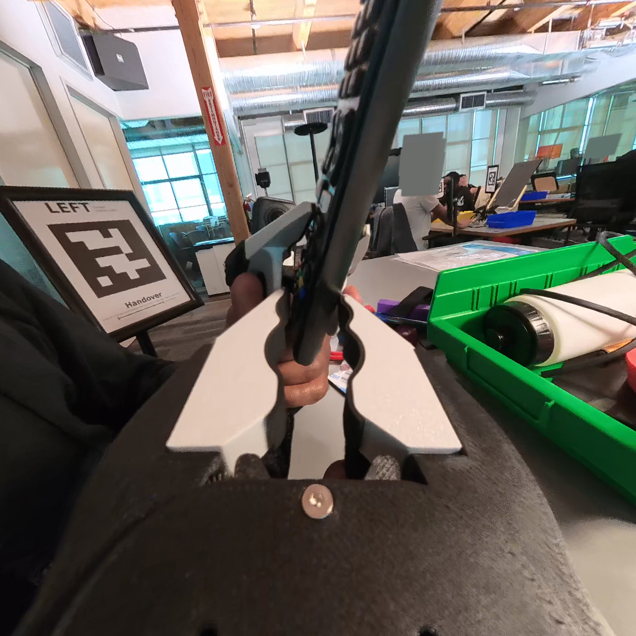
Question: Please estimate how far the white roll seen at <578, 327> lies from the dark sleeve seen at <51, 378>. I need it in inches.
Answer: Around 18.4 inches.

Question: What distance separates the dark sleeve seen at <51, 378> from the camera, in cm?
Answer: Looks like 23.2 centimetres.

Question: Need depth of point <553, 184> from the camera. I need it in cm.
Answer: 405.9 centimetres or so.

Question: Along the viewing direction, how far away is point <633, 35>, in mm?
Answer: Around 4030 millimetres.

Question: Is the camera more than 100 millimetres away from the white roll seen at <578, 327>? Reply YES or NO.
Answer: YES.

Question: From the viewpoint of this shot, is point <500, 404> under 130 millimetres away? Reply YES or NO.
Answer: NO.

